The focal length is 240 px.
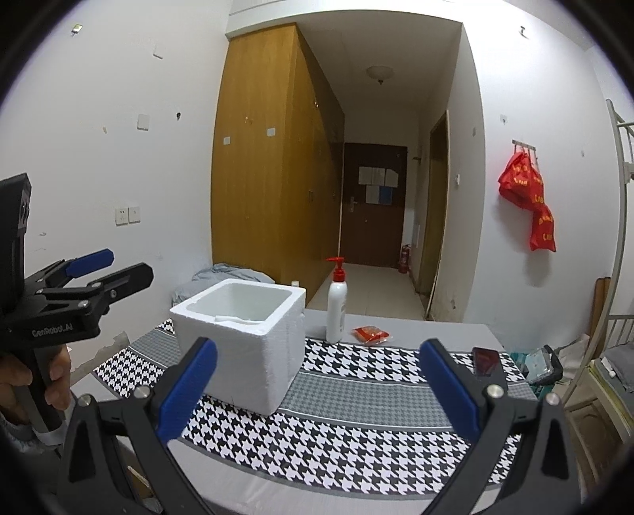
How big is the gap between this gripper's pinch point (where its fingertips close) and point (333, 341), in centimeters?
44.5

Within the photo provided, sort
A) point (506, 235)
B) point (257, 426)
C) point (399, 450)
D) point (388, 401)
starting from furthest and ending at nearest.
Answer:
point (506, 235) → point (388, 401) → point (257, 426) → point (399, 450)

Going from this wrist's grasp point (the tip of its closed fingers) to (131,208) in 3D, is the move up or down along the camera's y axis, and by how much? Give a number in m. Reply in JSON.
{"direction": "up", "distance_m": 0.366}

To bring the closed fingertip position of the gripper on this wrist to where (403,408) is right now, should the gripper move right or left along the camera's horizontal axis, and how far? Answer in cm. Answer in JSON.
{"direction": "right", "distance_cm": 14.6}

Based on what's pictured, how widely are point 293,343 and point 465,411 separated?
352 millimetres

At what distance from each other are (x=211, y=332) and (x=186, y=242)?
1.417 m

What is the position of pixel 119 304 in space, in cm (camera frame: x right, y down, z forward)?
(-105.2, 18.6, 96.6)

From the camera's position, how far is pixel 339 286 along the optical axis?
52.8 centimetres

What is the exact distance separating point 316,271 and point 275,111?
70.91 inches

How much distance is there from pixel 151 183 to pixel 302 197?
1203 millimetres

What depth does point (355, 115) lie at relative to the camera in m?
3.452

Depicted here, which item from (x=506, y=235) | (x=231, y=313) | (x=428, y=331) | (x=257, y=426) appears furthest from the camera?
(x=506, y=235)

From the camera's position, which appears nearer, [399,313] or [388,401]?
[388,401]

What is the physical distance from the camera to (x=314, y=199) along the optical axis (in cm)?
233.0

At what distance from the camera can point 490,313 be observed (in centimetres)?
127.7

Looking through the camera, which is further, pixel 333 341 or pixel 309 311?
pixel 309 311

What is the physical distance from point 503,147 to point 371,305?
2.001 metres

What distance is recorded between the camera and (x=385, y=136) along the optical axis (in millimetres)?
3447

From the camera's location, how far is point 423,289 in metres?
2.842

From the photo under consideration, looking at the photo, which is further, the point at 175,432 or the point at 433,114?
the point at 433,114

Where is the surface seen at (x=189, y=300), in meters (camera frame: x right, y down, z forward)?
(-0.215, 0.051, 0.365)

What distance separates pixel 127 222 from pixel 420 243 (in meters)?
3.123

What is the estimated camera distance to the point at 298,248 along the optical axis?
2.038 metres

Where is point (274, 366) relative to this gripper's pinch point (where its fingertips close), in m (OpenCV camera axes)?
(-0.062, 0.100, 0.190)

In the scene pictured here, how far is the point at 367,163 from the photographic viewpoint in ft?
11.987

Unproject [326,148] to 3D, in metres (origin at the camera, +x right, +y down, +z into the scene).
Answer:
(0.106, -1.402, 2.567)

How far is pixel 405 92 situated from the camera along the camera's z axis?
2.319 metres
